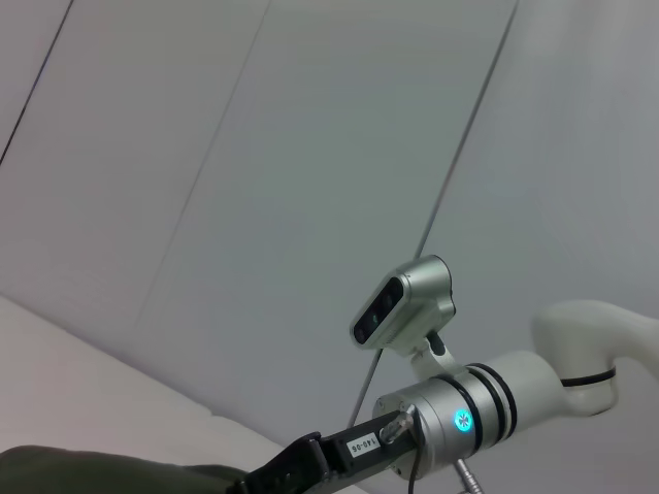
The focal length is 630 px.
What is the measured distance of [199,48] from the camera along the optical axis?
1059mm

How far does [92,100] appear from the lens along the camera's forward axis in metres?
1.113

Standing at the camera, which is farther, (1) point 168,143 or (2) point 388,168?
(1) point 168,143

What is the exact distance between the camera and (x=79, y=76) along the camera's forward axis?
1.131 meters

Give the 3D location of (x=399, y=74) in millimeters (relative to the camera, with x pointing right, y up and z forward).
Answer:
(103, 253, 928)

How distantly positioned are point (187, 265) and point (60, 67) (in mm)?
469

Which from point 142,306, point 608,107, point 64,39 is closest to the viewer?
point 608,107

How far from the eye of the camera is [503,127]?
86.1cm

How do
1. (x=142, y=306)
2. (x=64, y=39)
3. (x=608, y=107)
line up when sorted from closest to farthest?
(x=608, y=107)
(x=142, y=306)
(x=64, y=39)

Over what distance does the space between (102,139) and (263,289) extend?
1.358 feet

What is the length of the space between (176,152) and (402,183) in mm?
389

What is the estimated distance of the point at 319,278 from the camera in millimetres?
912

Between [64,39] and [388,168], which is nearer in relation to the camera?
[388,168]

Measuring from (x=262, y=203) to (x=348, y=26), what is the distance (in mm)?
303

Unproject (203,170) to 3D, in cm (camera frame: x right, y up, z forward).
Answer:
(-20.3, 12.3, 101.3)

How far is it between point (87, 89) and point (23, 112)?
0.139 meters

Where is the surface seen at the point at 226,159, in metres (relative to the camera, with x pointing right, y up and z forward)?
(-0.165, 0.140, 1.002)

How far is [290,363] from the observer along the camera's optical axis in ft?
2.965

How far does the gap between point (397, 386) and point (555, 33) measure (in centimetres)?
52.3

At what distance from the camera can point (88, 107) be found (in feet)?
3.654

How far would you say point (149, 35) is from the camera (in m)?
1.098

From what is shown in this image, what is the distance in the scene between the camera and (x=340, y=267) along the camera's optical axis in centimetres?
90.3

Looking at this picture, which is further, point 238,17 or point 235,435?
point 238,17
